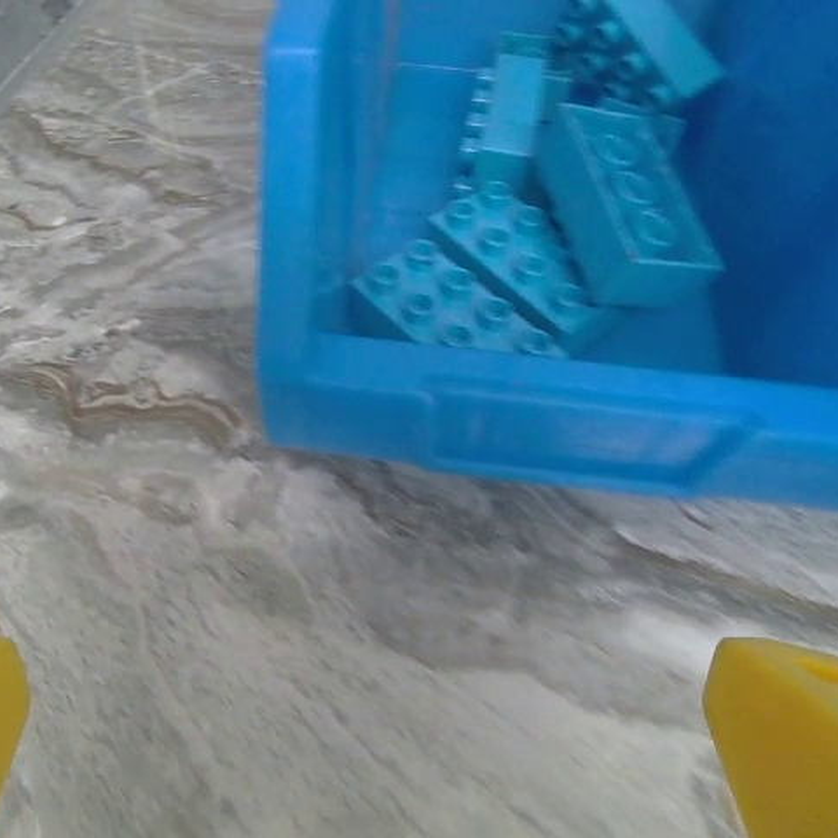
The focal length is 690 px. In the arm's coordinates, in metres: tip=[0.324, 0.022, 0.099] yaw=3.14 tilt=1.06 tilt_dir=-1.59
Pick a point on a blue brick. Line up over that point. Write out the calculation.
Blue brick: pixel (634, 48)
Spot straight below the gripper: (354, 772)
Gap right in the picture: about 0.104 m
Gap up in the picture: about 0.236 m
Picture right, in the arm's axes = (cos(yaw), sin(yaw)) = (cos(3.14), sin(3.14)) = (-1.000, 0.002)
Picture up, in the arm's axes = (-sin(yaw), cos(yaw)) = (-0.002, -1.000)
Move = gap right * picture right + gap up * picture up = 0.104 * (-1.000, 0.002) + 0.236 * (-0.002, -1.000) = (-0.104, -0.236) m
New position = tip + move = (0.324, 0.022) + (-0.104, -0.236) = (0.220, -0.214) m
Distance to move = sqrt((-0.104)^2 + (-0.236)^2) = 0.258 m
Already lined up (within 0.02 m)? 0.258 >= 0.02, so no
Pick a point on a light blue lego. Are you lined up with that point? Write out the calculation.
Light blue lego: pixel (643, 248)
Spot straight below the gripper: (354, 772)
Gap right in the picture: about 0.082 m
Gap up in the picture: about 0.128 m
Picture right, in the arm's axes = (cos(yaw), sin(yaw)) = (cos(3.14), sin(3.14)) = (-1.000, 0.002)
Picture up, in the arm's axes = (-sin(yaw), cos(yaw)) = (-0.002, -1.000)
Move = gap right * picture right + gap up * picture up = 0.082 * (-1.000, 0.002) + 0.128 * (-0.002, -1.000) = (-0.082, -0.128) m
New position = tip + move = (0.324, 0.022) + (-0.082, -0.128) = (0.242, -0.106) m
Distance to move = sqrt((-0.082)^2 + (-0.128)^2) = 0.152 m
Lined up (within 0.02 m)? 0.152 >= 0.02, so no
